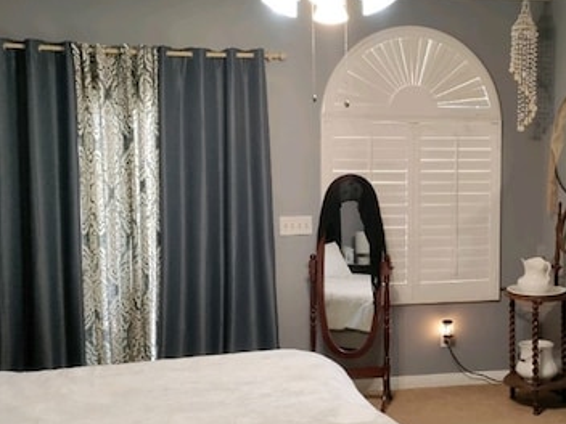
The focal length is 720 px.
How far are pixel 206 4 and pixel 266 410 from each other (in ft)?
8.96

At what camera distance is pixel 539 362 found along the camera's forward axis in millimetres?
4165

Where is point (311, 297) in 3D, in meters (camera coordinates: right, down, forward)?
(0.18, 0.54, 4.47)

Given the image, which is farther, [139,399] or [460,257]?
[460,257]

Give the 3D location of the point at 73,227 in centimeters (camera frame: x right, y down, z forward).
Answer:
(-116, 9, 417)

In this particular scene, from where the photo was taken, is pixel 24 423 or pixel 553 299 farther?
pixel 553 299

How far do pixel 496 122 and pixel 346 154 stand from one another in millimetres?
1021

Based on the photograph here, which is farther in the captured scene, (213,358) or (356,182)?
(356,182)

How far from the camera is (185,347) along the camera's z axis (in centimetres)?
424

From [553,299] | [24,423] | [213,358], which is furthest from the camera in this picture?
[553,299]

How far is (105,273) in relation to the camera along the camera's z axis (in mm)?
4220

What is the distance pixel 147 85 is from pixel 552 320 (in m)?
2.92

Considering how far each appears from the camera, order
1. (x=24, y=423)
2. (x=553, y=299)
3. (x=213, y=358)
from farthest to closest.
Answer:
(x=553, y=299) → (x=213, y=358) → (x=24, y=423)

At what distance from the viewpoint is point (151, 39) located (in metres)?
4.33

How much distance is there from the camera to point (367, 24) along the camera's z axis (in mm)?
4476

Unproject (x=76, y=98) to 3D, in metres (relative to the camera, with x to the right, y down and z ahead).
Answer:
(-1.13, -0.62, 4.17)

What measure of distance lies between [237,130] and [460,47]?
1.54 metres

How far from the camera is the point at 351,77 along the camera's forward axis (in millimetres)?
4489

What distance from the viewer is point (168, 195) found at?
423cm

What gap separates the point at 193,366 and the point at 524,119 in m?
2.65

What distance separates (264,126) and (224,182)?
0.41m

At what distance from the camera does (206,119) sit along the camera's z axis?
425cm

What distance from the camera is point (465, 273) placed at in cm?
462
